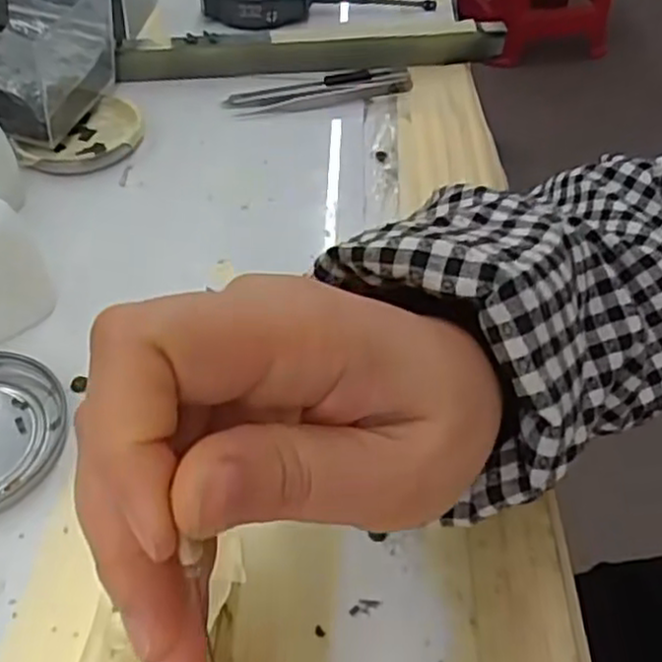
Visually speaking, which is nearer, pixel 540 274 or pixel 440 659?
pixel 540 274

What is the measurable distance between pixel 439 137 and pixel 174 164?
17.1cm

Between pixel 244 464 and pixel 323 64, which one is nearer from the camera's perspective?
pixel 244 464

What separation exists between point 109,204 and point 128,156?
3.8cm

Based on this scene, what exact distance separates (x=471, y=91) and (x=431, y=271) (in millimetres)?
358

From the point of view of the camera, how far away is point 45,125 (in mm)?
415

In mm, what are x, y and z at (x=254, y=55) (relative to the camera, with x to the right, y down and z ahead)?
(-54, -194, 497)

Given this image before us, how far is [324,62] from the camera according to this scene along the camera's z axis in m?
0.510

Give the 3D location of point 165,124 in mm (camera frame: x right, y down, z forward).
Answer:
(-108, -134, 457)

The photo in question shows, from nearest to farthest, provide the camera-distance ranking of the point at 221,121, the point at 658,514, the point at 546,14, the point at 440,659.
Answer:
the point at 440,659, the point at 221,121, the point at 658,514, the point at 546,14

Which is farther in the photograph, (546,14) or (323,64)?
(546,14)

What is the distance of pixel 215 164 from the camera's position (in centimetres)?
43.4

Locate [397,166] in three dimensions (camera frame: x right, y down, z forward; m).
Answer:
(0.040, -0.101, 0.442)

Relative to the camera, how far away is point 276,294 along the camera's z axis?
150 millimetres

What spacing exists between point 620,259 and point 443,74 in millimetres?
279

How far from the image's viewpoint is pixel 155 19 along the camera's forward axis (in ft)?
1.818

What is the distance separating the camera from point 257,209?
16.37 inches

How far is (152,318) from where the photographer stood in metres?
0.136

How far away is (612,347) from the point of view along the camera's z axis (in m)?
0.249

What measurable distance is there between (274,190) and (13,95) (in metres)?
0.164

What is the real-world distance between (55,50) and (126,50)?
57 millimetres

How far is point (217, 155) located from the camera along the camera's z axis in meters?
0.441

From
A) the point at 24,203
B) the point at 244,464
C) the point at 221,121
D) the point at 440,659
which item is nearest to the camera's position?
the point at 244,464
